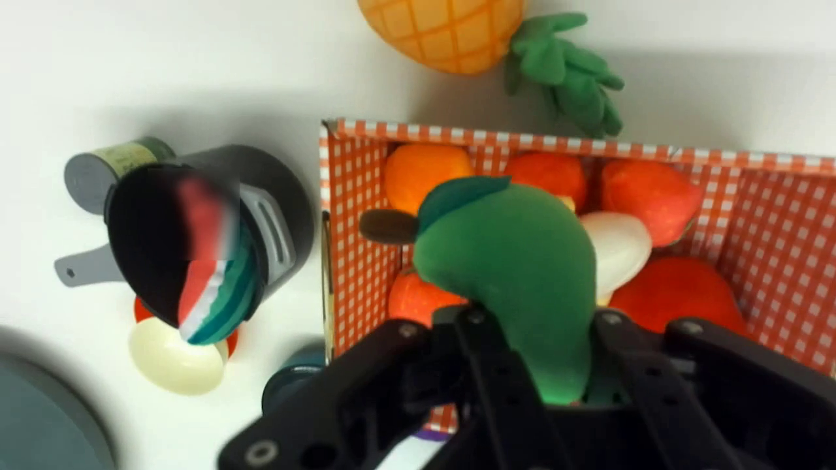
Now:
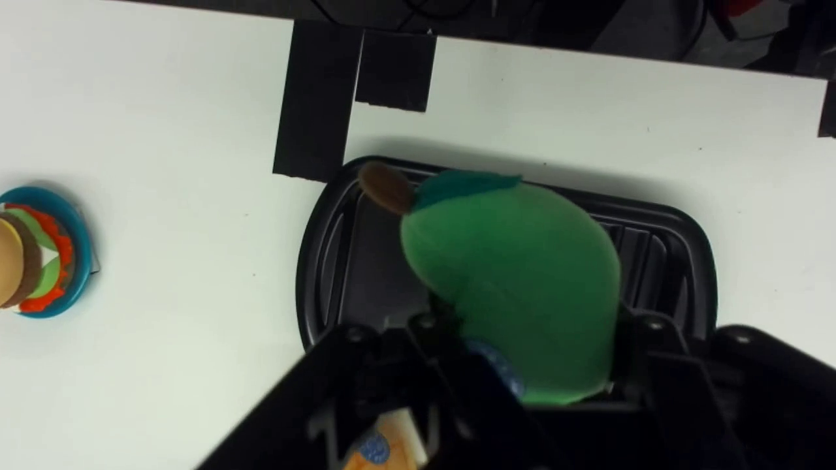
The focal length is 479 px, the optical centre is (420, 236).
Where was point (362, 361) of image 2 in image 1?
on the gripper
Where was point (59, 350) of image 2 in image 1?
out of view
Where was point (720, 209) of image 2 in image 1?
out of view
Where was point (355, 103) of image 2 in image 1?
out of view
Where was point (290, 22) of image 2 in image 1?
out of view
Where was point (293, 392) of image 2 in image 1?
on the gripper
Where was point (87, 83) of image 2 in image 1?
out of view
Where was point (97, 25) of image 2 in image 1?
out of view
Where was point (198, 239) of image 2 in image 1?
out of view
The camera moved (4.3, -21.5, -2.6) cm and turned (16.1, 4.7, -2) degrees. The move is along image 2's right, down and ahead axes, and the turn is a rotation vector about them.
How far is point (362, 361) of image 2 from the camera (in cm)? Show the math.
In image 1: it moves with the camera, so can't triangulate
Depth ~ 11.3 cm
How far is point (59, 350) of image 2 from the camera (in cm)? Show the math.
In image 1: out of view, so can't triangulate
Depth ~ 37.5 cm
